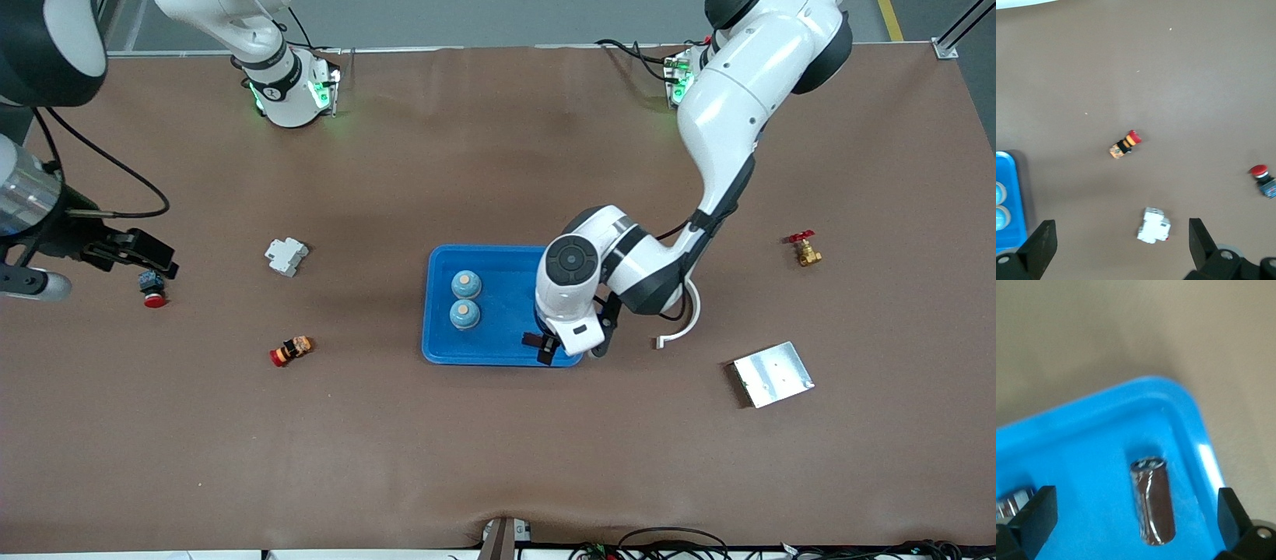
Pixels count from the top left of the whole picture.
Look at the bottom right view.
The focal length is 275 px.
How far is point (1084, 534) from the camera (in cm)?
23.8
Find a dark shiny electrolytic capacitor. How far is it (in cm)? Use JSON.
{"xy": [1154, 502], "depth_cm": 20.9}
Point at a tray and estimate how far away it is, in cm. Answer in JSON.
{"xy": [1089, 438], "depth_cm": 22.7}
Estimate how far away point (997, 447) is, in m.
0.19
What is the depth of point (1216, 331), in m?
0.22
